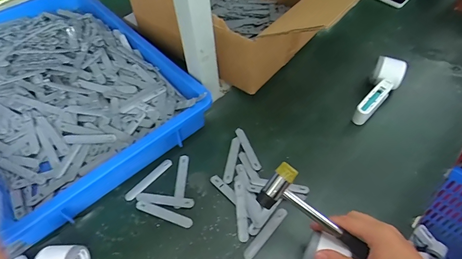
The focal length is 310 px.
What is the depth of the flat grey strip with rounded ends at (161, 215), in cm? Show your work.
Opposite edges: (136, 203), (192, 224)
Physical size ≈ 9.5 cm
Size in the image = √((192 − 136)² + (224 − 203)²) = 60 px
Depth = focal length × physical size / size in the image = 310 × 9.5 / 60 = 49.1 cm
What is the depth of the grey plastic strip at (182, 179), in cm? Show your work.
Opposite edges: (184, 154), (178, 198)
Physical size ≈ 7.4 cm
Size in the image = √((184 − 178)² + (198 − 154)²) = 44 px
Depth = focal length × physical size / size in the image = 310 × 7.4 / 44 = 52.1 cm
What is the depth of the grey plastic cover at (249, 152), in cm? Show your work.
Opposite edges: (237, 128), (258, 170)
Physical size ≈ 8.5 cm
Size in the image = √((258 − 237)² + (170 − 128)²) = 47 px
Depth = focal length × physical size / size in the image = 310 × 8.5 / 47 = 56.1 cm
